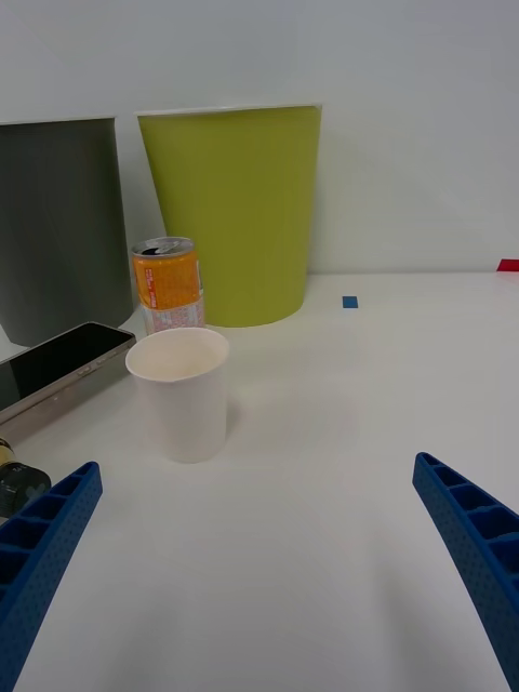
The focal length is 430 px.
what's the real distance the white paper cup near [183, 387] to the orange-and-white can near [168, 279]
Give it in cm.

About 10.4 cm, straight-line.

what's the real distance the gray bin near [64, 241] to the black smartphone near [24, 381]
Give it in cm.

About 15.8 cm, straight-line.

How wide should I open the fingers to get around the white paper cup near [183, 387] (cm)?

Just about 5.9 cm.

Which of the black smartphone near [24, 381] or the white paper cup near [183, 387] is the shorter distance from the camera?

The closer one is the white paper cup.

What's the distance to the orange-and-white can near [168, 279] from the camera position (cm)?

Estimated at 33.2 cm.

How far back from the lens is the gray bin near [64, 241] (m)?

It's 0.428 m away.

